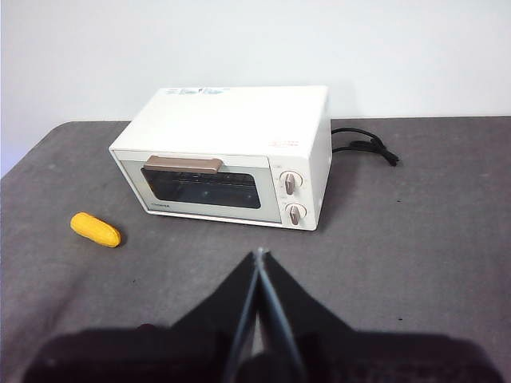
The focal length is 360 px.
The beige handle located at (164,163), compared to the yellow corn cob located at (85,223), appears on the right side in the image.
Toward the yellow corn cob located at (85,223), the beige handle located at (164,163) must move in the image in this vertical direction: down.
